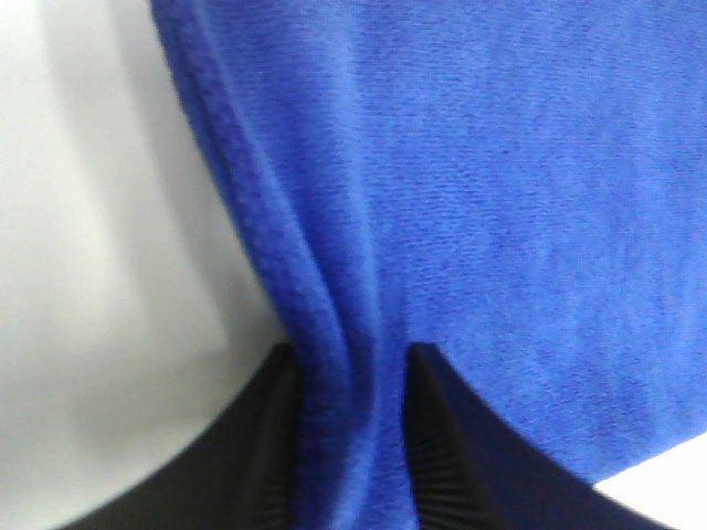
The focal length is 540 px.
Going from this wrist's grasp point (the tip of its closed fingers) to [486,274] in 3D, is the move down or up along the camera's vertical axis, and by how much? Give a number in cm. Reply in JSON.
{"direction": "up", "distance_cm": 2.3}

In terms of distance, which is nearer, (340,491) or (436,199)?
(340,491)

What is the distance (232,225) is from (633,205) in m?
0.128

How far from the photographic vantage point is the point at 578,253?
6.35 inches

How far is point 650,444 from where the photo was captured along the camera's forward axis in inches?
7.31

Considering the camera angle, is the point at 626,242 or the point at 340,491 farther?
the point at 626,242

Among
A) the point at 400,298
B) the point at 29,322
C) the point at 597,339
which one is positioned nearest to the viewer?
the point at 29,322

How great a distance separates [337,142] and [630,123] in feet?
0.346

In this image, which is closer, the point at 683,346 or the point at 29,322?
the point at 29,322

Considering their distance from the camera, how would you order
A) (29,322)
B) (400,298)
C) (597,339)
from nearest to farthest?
1. (29,322)
2. (400,298)
3. (597,339)

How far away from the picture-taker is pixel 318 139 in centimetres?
11.3

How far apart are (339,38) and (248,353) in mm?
70

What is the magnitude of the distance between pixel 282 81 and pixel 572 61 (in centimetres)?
9.1

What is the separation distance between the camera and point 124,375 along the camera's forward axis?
0.106 metres

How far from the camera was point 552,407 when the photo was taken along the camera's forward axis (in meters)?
0.164

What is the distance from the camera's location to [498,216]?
0.144 m

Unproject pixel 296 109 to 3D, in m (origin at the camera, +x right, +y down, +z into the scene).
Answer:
(-0.011, -0.027, 0.111)

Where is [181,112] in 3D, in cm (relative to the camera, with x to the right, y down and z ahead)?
(-3.3, -2.5, 10.7)

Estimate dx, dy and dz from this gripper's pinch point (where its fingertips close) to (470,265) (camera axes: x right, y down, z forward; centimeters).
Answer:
(3.0, -2.5, 1.9)

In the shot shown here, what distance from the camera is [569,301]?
0.525 ft

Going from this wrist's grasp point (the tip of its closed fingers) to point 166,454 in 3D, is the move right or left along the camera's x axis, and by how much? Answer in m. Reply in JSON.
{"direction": "left", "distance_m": 0.037}

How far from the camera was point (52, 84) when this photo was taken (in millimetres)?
97

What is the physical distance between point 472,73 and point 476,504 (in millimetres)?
105

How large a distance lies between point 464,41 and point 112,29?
81 millimetres

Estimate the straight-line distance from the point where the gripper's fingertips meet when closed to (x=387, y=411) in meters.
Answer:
0.013

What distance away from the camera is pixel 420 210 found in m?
0.131

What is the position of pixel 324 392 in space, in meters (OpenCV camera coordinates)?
(-0.006, 0.031, 0.112)
